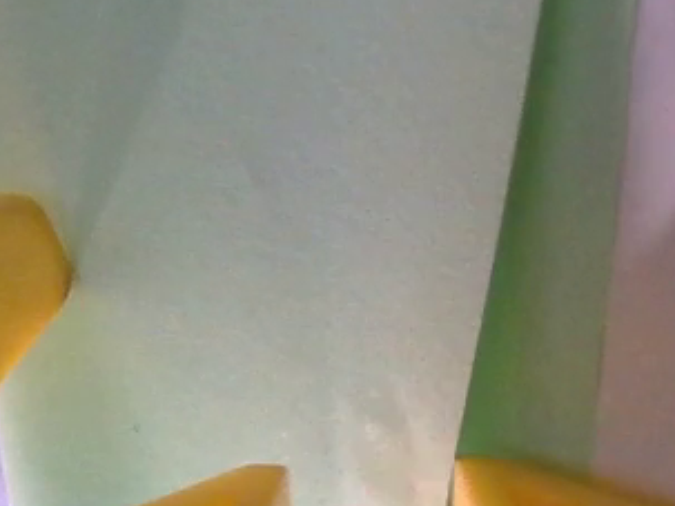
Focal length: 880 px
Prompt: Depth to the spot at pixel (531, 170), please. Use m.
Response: 0.079

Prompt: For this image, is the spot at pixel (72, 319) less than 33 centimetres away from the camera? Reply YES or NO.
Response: YES

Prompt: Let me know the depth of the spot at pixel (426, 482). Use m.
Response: 0.105

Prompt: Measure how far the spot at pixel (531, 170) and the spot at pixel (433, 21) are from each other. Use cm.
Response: 1.7

